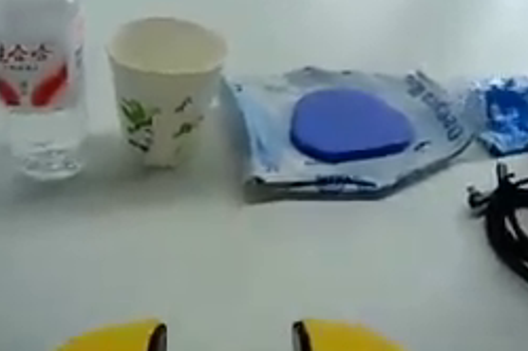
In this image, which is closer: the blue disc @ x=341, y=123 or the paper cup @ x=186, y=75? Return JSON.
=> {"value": "paper cup"}
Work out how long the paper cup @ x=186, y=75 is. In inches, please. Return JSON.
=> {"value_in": 3.8}
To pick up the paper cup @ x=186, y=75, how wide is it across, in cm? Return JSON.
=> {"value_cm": 5.9}
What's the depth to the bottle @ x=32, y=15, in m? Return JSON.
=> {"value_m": 0.198}
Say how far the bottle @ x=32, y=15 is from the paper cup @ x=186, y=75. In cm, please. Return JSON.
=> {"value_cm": 8.9}
